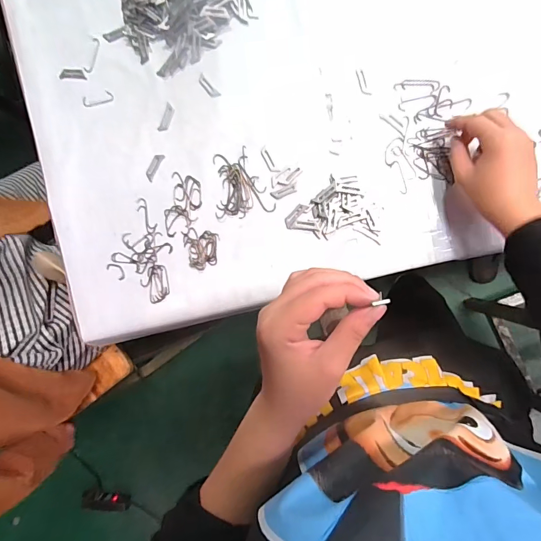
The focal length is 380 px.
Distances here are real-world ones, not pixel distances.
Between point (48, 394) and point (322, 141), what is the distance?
0.49 metres

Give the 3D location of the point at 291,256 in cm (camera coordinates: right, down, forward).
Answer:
(2.5, -1.6, 45.4)

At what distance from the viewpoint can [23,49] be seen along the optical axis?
19.52 inches

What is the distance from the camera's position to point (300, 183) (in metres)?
0.45

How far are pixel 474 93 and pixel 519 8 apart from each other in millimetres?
98

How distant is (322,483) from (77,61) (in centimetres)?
54.8

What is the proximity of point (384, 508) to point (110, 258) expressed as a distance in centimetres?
42.3

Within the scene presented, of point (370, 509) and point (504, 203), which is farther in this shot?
point (504, 203)

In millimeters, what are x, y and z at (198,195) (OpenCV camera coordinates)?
(-88, -92, 471)

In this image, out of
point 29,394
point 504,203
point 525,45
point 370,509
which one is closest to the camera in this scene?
point 370,509

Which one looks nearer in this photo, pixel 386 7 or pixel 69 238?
pixel 386 7

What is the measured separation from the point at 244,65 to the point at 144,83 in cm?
12.8

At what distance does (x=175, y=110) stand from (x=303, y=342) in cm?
36.8

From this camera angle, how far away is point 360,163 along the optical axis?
444mm

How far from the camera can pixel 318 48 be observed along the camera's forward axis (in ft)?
1.47

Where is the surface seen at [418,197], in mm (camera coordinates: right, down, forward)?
(167, -83, 434)

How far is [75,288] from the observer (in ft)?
1.62

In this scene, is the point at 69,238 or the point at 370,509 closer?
the point at 370,509

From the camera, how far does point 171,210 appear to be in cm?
47.4

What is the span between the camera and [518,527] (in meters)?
0.17

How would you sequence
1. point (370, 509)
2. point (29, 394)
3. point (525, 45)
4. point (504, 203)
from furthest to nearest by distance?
point (29, 394), point (525, 45), point (504, 203), point (370, 509)

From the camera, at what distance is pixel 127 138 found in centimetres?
48.1

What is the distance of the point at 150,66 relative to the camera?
1.569 feet
